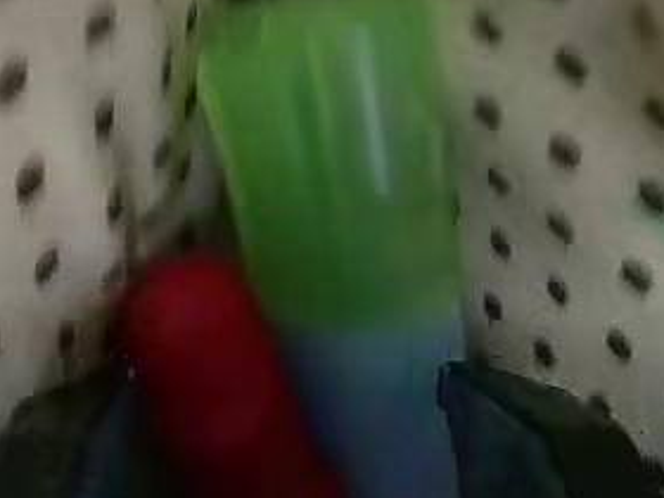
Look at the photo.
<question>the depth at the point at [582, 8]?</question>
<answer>about 85mm</answer>
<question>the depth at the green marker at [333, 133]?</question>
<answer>about 97mm</answer>
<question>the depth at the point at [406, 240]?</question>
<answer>about 103mm</answer>
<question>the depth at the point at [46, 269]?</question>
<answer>about 86mm</answer>
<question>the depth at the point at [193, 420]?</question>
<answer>about 94mm</answer>
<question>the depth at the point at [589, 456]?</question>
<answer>about 76mm</answer>
